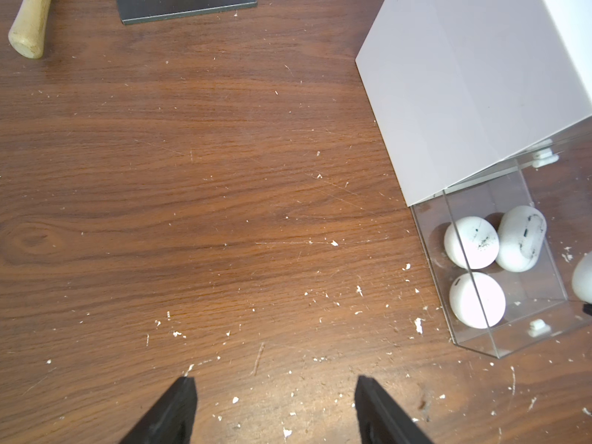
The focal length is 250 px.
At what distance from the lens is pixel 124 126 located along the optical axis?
0.233 metres

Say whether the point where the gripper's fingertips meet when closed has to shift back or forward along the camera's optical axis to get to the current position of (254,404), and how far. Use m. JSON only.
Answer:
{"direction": "forward", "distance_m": 0.117}

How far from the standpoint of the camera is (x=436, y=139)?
23.0 centimetres

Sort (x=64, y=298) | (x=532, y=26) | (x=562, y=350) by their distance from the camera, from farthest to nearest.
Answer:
(x=562, y=350) → (x=64, y=298) → (x=532, y=26)

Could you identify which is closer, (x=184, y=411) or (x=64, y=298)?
(x=184, y=411)

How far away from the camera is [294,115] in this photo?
0.275 meters

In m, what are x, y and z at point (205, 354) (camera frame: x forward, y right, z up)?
(0.208, -0.081, -0.110)

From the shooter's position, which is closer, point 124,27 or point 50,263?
point 50,263

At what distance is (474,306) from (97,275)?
345 mm

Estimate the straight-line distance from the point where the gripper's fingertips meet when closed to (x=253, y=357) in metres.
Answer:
0.142

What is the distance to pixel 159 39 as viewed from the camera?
0.259 m

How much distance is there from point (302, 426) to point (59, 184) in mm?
301

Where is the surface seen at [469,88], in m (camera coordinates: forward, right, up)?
(0.196, 0.122, 0.088)

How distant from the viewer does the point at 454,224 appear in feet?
0.819

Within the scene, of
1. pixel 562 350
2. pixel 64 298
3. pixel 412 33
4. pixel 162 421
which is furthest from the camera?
pixel 562 350

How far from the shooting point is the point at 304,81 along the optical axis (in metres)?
0.287

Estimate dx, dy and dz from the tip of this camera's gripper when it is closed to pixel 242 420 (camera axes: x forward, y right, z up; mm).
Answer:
(113, -38, -106)

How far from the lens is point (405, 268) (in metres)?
0.268

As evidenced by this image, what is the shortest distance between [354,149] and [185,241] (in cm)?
19.8

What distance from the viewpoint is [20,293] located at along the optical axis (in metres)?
0.185

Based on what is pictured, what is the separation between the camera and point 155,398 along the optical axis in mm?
192

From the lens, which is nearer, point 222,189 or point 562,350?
point 222,189

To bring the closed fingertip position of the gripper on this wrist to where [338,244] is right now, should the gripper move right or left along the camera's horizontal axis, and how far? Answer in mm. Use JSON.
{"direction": "right", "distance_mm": 51}

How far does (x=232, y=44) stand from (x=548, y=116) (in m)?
0.273

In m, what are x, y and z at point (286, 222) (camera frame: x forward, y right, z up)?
(0.249, -0.011, -0.002)

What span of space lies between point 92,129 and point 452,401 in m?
0.430

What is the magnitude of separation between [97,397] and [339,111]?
0.343 meters
